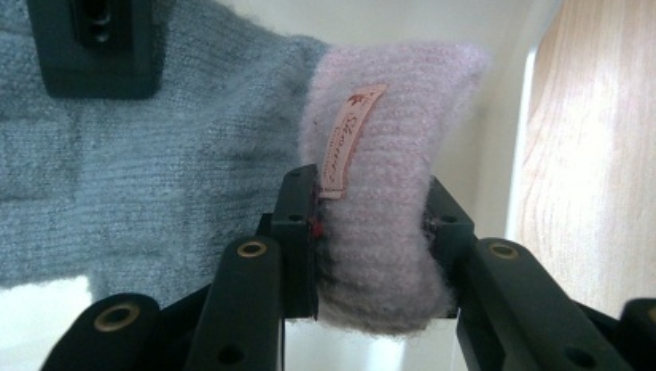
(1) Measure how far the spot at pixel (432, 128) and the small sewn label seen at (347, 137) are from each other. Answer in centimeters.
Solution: They're about 2.2 centimeters apart.
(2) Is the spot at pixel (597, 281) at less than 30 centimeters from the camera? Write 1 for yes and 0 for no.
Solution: 1
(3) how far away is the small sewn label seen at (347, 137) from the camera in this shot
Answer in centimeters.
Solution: The small sewn label seen at (347, 137) sits about 9.5 centimeters away.
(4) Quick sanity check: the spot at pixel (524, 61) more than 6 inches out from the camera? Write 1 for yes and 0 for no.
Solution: 1
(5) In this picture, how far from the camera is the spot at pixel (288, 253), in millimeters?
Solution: Roughly 74 millimeters.
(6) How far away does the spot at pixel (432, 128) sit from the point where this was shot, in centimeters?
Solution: That's 8.7 centimeters.
